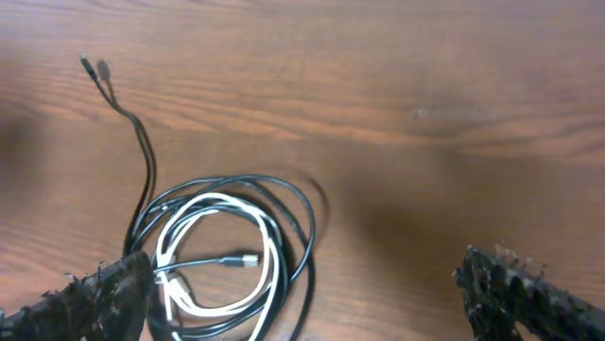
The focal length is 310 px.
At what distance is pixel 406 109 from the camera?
322 millimetres

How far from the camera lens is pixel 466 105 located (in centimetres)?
31.4

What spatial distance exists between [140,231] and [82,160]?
0.425 feet

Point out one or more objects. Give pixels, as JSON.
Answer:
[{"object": "white cable", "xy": [213, 197]}]

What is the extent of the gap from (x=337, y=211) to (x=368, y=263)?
0.053m

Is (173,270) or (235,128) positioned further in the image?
(235,128)

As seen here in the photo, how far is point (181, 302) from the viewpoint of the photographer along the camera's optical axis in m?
0.260

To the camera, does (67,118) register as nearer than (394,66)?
No

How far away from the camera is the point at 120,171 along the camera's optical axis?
339 mm

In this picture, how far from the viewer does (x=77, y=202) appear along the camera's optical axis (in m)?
0.330

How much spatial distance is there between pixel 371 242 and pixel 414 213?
47 mm

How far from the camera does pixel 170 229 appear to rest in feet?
0.958

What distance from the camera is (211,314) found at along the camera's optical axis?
25.4 centimetres

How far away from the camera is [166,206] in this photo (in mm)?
310

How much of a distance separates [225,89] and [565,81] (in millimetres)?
366

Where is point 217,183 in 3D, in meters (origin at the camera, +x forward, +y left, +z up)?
(0.309, 0.082, -0.014)

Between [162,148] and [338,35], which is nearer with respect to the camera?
[162,148]

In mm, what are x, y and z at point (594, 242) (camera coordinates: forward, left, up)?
(242, -234, -59)
